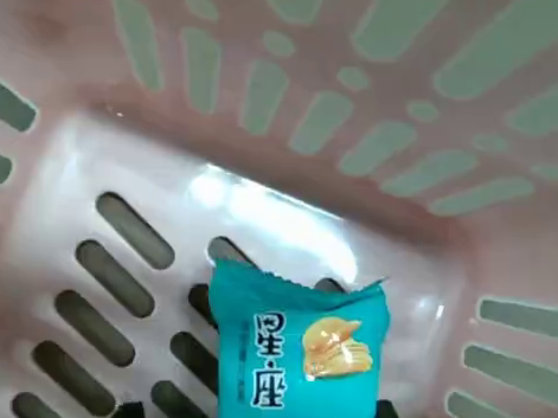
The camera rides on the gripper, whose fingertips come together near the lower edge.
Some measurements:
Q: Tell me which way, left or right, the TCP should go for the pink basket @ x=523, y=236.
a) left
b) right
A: b)
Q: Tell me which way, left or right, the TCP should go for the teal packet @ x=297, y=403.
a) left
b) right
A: b)
